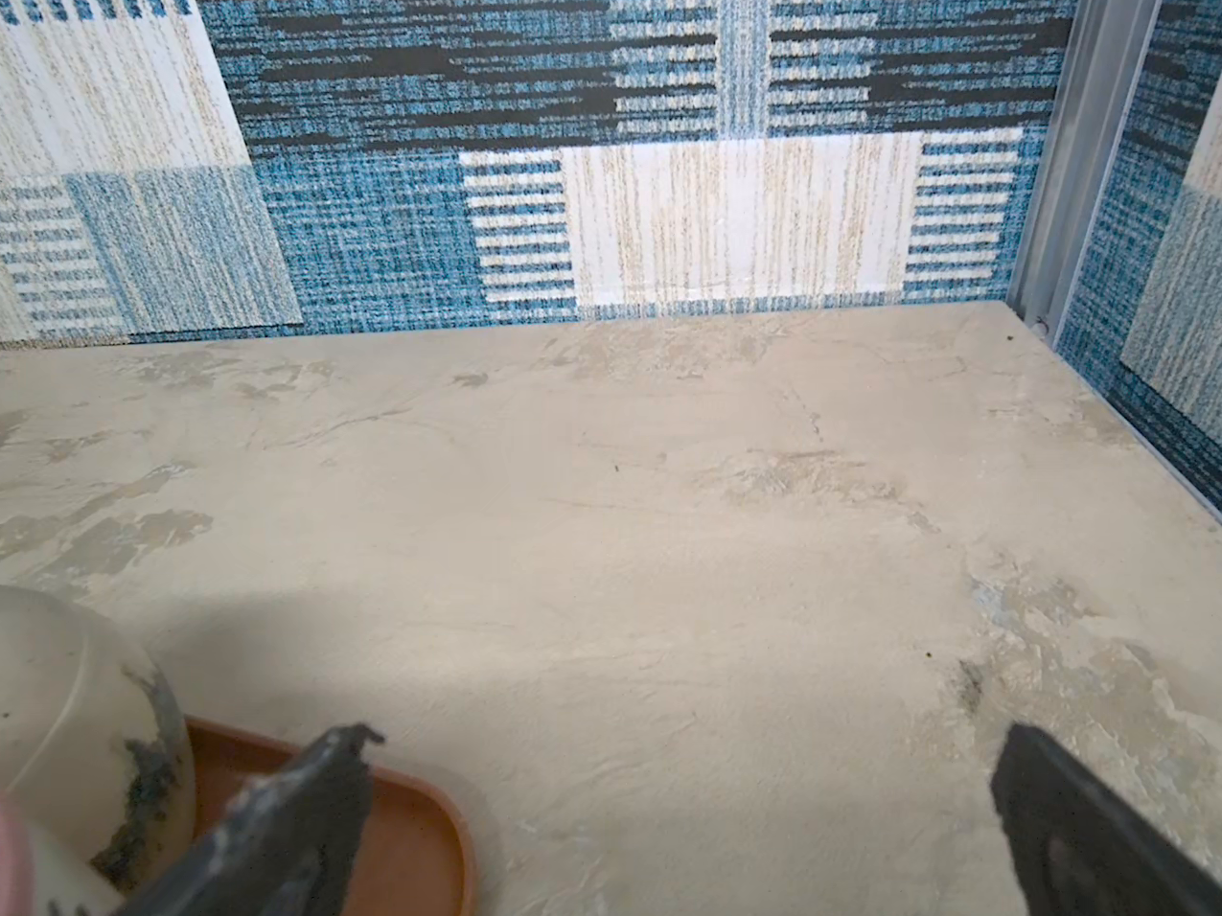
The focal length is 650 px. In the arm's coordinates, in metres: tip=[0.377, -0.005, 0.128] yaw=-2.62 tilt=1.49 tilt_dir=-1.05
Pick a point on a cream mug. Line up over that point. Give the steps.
Cream mug: pixel (3, 694)
Going straight down, the gripper lands: below the image
Offset right in the image ~ -0.158 m
Offset up in the image ~ 0.042 m
Image right, in the arm's axes = (cos(yaw), sin(yaw)) = (cos(-2.62), sin(-2.62)) = (-0.867, -0.498)
Image up, in the arm's axes = (-sin(yaw), cos(yaw)) = (0.498, -0.867)
Move = offset right * image right + offset up * image up = -0.158 * (-0.867, -0.498) + 0.042 * (0.498, -0.867) = (0.158, 0.042) m
Target = tip + move = (0.377, -0.005) + (0.158, 0.042) = (0.535, 0.037) m
Distance to move = sqrt(0.158**2 + 0.042**2) = 0.163 m
Lined up already (within 0.02 m)? 0.163 >= 0.02, so no
